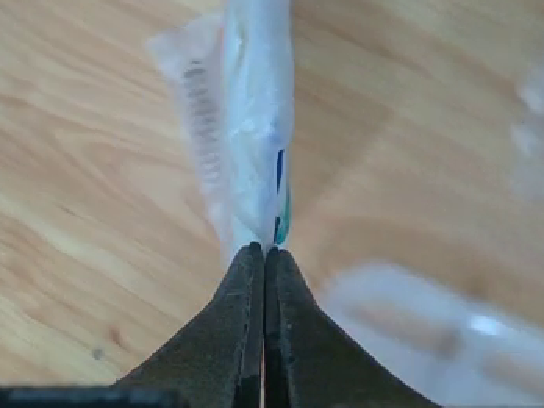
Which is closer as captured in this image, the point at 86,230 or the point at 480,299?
the point at 480,299

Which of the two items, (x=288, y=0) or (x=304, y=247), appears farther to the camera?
(x=304, y=247)

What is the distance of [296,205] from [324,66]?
5.4cm

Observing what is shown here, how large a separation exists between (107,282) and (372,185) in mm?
123

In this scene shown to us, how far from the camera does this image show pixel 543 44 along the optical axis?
21.8 centimetres

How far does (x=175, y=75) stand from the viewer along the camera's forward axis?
0.820 feet

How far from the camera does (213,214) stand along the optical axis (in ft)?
0.881

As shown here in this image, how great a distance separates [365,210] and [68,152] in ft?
0.396

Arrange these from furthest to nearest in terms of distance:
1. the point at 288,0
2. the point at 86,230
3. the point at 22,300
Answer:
the point at 22,300 → the point at 86,230 → the point at 288,0

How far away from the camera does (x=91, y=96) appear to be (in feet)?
0.854

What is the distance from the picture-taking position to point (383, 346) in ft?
0.886

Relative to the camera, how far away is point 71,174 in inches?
10.84

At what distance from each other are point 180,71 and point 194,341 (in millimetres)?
171

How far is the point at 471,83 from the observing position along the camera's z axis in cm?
22.8

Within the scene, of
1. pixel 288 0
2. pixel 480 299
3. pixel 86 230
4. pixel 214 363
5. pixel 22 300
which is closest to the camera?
pixel 214 363

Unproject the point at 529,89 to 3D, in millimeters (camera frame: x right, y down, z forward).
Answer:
(86, -38, 224)

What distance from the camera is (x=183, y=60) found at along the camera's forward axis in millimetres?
247

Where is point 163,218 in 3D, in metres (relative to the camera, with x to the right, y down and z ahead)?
(-0.044, 0.006, 0.273)

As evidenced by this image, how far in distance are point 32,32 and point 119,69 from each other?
0.123ft

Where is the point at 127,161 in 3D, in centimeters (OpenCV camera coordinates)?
(-5.7, -1.7, 26.8)

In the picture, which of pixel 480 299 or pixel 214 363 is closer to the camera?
pixel 214 363

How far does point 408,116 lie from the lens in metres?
0.237

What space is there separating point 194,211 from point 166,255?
25mm
